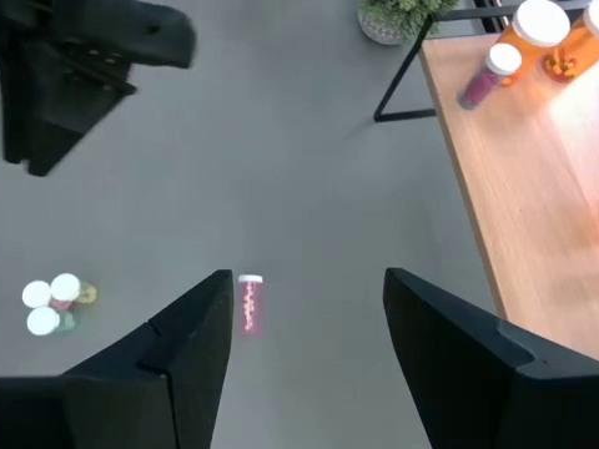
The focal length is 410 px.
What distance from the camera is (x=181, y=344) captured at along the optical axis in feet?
0.212

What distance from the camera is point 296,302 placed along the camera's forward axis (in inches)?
18.27

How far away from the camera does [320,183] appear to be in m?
0.512

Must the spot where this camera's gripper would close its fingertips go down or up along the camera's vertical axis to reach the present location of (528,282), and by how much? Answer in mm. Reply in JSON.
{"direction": "down", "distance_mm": 30}

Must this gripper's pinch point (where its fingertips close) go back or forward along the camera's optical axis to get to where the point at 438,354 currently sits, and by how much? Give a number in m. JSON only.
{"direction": "back", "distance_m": 0.028}

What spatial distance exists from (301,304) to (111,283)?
21.6cm

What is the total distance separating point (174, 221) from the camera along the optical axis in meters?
0.477

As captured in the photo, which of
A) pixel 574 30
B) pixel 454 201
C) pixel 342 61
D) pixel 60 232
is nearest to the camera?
pixel 574 30

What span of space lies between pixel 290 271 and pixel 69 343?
25.4cm

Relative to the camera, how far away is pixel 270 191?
1.644ft

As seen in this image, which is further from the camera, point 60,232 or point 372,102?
point 372,102

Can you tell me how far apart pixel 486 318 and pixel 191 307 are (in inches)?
2.23

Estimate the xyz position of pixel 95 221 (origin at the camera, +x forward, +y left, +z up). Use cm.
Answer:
(46.7, 24.2, 0.4)

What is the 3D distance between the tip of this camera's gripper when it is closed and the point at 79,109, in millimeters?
199

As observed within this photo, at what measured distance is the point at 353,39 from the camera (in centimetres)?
58.5

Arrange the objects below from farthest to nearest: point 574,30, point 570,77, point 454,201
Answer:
point 454,201 → point 570,77 → point 574,30

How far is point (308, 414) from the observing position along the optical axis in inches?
16.89

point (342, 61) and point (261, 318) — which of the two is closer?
point (261, 318)

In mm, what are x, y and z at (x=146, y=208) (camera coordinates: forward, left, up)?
(478, 184, 19)

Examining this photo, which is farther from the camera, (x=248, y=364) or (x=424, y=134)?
(x=424, y=134)

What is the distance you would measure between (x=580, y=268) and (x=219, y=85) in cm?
45.3

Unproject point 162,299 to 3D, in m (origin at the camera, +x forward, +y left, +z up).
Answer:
(0.448, 0.154, -0.084)

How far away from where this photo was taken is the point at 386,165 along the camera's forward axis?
1.737 feet

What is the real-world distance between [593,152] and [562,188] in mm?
54

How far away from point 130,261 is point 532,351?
0.456 meters

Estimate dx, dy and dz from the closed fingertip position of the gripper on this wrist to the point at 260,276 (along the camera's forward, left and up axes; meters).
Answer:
(0.358, 0.051, -0.041)

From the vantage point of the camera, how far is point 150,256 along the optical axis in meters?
0.462
